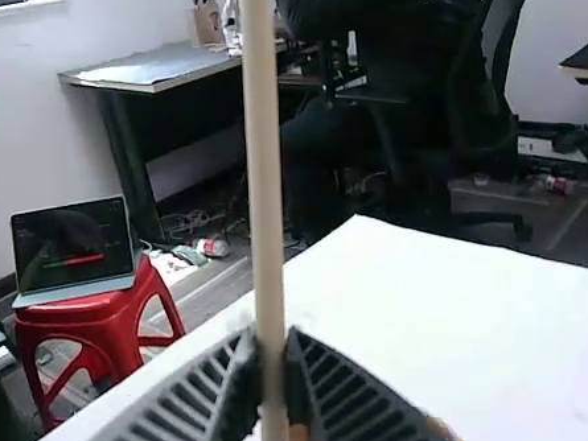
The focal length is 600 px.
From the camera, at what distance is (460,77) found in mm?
1382

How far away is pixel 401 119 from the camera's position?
4.709ft

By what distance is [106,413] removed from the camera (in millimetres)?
477

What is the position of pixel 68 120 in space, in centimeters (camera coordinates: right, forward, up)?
(-77.5, 205.9, 34.2)

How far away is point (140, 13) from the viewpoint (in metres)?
2.18

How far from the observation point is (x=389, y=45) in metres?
1.37

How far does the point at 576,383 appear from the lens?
1.432ft

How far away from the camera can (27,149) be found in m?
1.97

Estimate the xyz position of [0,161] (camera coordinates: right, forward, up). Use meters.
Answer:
(-0.937, 1.917, 0.188)

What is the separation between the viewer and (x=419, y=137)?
146.4cm

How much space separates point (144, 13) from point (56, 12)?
33.9cm

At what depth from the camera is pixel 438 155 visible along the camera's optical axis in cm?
148.1

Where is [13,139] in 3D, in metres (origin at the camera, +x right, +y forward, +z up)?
(-0.903, 1.936, 0.262)
